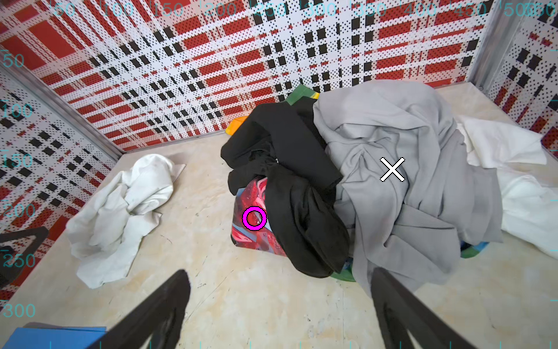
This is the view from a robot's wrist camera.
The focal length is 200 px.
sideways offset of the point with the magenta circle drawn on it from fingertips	42 mm left.
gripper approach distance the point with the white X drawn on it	163 mm.
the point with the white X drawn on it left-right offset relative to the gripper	145 mm right.
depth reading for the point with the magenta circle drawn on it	308 mm.
